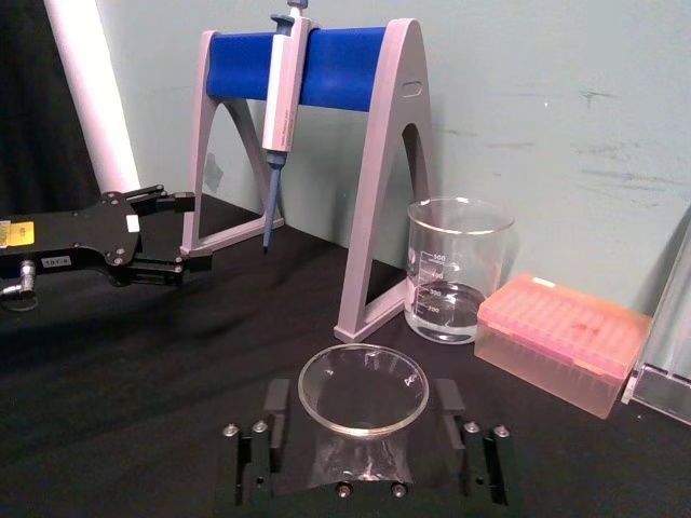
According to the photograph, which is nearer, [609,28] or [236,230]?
[609,28]

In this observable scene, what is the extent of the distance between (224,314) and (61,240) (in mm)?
172

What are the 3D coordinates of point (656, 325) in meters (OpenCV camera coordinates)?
(0.257, 0.054, 0.344)

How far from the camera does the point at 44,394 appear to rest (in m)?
0.341

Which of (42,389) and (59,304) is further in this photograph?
(59,304)

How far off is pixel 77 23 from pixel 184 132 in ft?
1.072

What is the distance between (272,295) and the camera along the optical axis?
47.9 centimetres

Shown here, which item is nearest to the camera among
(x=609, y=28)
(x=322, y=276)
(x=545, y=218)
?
(x=609, y=28)

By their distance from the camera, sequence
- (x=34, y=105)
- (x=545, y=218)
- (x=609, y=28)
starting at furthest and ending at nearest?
(x=34, y=105) > (x=545, y=218) > (x=609, y=28)

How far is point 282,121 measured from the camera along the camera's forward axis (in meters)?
0.395

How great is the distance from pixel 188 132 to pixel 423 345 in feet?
2.024

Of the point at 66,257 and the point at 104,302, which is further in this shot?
the point at 104,302

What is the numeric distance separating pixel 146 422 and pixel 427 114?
1.116 ft

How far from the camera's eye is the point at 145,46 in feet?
2.600

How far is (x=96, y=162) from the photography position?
0.947m

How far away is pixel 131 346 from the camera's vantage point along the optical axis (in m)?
0.395

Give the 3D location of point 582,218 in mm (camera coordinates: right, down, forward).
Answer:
(210, -36, 369)

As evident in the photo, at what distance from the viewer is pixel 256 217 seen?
70.1 centimetres

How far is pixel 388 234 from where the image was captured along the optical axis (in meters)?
0.531

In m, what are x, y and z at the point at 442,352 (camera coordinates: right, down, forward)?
(0.091, 0.085, 0.388)

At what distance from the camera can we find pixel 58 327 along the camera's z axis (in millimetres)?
422

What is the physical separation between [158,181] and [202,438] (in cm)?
78.0

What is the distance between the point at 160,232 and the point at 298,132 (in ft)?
0.846
